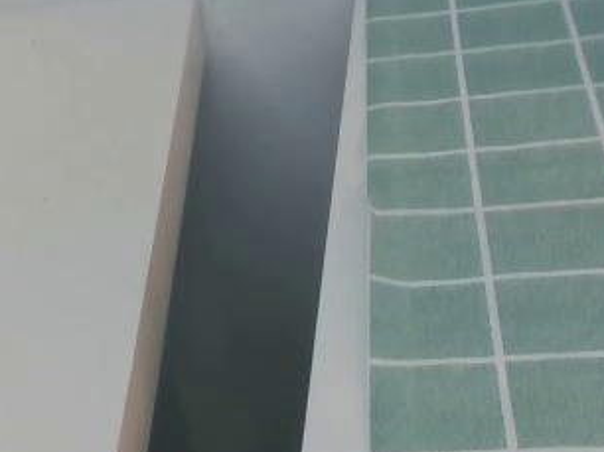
Operator: distance from camera to pixel 32,275 in mm?
Robot: Somewhere near 477 mm.
Operator: Range to pixel 89,231 in mm?
Robot: About 499 mm from the camera.
Operator: dist pixel 443,401 to pixel 158,273 in mm?
Robot: It comes to 150 mm.
Operator: Not the pixel distance, the real one: how far is pixel 32,275 from pixel 77,46 in mm?
Robot: 206 mm or so.
